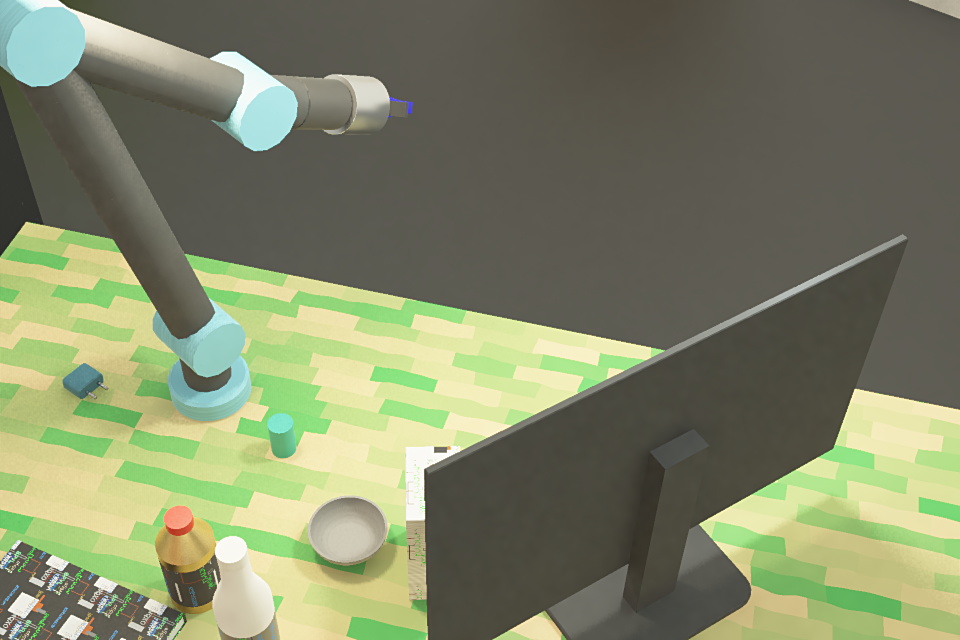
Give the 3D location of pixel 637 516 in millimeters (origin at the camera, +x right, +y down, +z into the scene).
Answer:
(165, 206, 1344)

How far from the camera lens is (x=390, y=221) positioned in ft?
9.314

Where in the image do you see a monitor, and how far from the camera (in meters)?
(645, 472), 1.287 meters

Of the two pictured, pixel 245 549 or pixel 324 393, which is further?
pixel 324 393

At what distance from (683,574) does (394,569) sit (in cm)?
33.4

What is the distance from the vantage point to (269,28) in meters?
3.337

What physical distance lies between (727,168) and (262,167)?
1078mm

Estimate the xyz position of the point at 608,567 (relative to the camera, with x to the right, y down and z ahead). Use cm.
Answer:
(13.9, 26.8, 138.7)

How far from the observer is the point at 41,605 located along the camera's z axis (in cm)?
142.6

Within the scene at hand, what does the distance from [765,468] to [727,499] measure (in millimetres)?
56

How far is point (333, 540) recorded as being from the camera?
4.946ft

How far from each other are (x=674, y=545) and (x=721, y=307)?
135.8 cm

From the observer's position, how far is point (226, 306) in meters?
1.769

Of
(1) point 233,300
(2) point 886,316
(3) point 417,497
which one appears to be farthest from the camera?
(2) point 886,316

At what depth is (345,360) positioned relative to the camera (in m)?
1.706

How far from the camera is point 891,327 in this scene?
2646mm

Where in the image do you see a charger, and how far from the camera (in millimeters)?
(83, 381), 1647 millimeters

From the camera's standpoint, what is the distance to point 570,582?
1358 millimetres

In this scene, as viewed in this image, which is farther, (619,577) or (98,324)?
(98,324)
